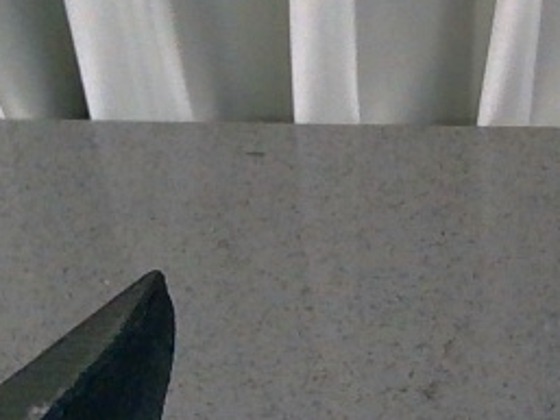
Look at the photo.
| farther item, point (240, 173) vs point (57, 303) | Point (240, 173) |
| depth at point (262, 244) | 537 mm |
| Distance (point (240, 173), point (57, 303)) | 149 mm |
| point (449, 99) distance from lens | 635 mm |
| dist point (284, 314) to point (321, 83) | 196 mm |
